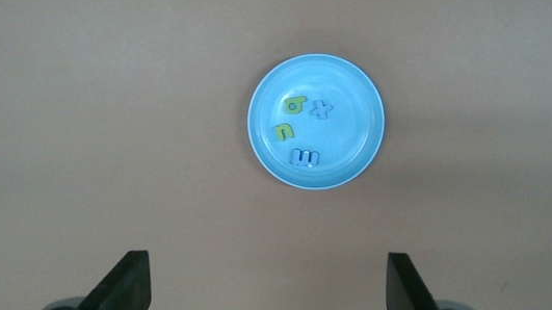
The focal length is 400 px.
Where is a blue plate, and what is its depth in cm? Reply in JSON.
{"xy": [316, 113], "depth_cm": 60.7}
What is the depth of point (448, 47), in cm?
61.0
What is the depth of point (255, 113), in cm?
59.3
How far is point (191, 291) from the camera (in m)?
0.638
